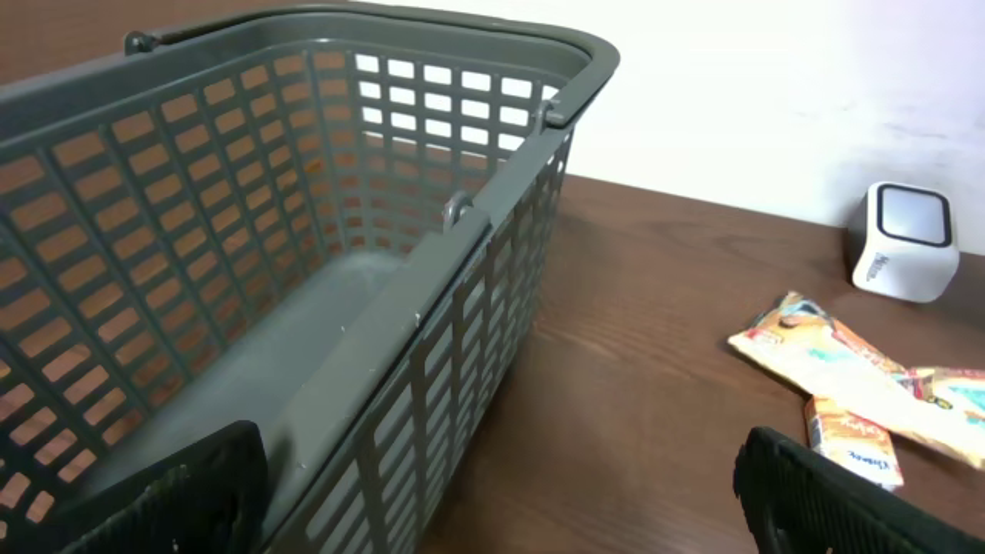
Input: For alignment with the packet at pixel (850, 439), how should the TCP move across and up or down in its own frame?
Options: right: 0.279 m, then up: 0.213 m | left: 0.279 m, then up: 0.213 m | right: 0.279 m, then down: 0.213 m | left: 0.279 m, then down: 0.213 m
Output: right: 0.279 m, then down: 0.213 m
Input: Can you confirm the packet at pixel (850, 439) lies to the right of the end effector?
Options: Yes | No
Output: Yes
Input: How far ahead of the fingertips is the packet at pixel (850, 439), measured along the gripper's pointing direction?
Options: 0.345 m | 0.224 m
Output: 0.224 m
